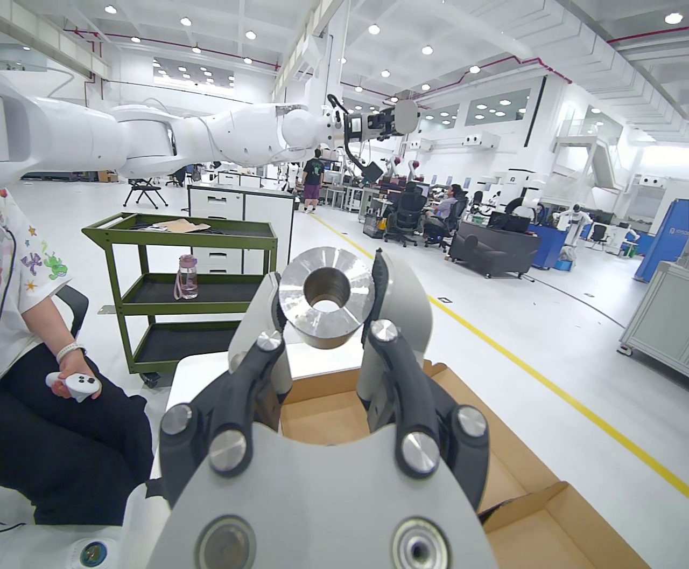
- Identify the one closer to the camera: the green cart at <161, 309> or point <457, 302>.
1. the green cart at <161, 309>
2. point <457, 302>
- 1
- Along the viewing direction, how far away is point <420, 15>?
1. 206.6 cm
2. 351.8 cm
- 2
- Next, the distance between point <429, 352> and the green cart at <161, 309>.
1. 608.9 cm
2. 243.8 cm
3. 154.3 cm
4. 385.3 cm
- 3
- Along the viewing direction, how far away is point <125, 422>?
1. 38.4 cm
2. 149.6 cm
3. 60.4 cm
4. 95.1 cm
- 3
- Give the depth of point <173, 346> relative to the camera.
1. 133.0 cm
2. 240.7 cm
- 1
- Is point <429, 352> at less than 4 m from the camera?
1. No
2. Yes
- 2
